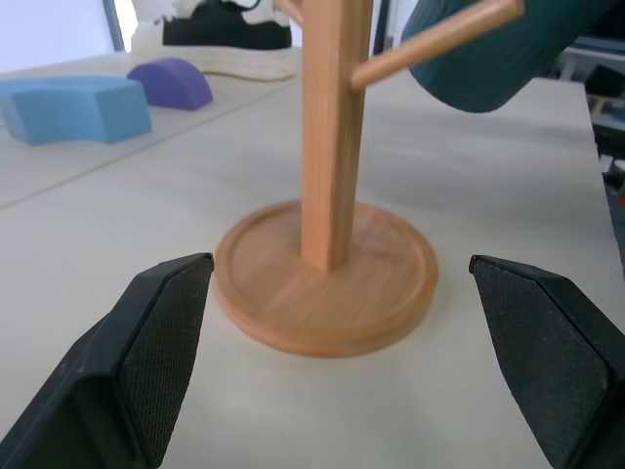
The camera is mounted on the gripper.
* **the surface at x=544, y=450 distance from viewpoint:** 72 millimeters
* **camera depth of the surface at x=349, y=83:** 153 millimeters
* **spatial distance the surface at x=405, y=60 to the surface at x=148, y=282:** 115 millimeters
